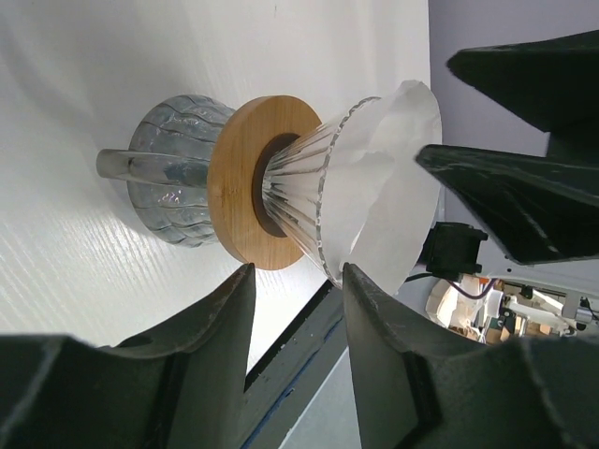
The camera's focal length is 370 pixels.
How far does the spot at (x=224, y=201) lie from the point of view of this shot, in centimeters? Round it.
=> 18 centimeters
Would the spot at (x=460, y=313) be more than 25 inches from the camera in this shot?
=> yes
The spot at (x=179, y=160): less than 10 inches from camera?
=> yes
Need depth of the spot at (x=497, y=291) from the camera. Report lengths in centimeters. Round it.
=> 143 centimeters
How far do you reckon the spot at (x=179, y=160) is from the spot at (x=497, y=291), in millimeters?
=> 1525 millimeters
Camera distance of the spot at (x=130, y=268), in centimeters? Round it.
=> 25 centimeters
